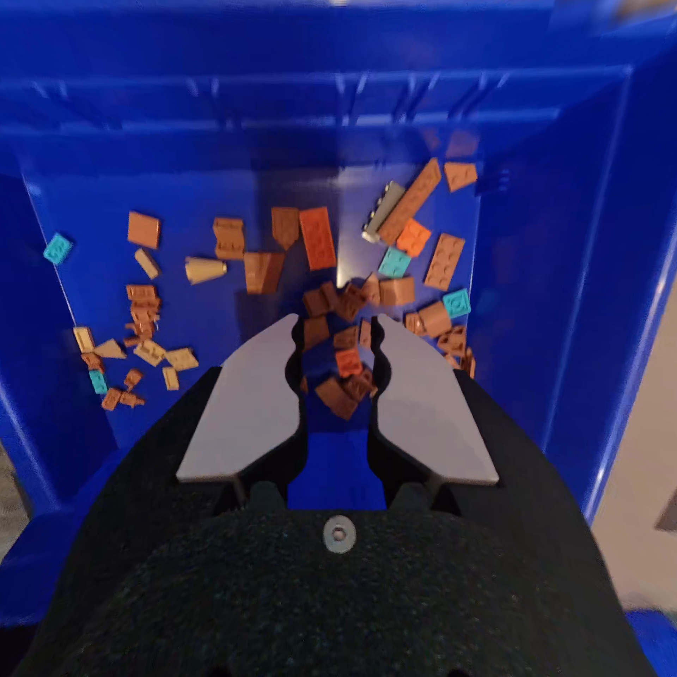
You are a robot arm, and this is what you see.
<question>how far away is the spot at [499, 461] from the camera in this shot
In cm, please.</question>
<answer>~6.6 centimeters</answer>
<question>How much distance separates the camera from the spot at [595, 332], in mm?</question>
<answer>~110 millimeters</answer>
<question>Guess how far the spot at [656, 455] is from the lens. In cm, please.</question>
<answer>~24.4 centimeters</answer>
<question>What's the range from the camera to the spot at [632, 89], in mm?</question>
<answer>~92 millimeters</answer>
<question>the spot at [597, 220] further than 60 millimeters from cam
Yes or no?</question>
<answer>yes</answer>
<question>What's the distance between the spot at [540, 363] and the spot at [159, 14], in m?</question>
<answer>~0.180 meters</answer>
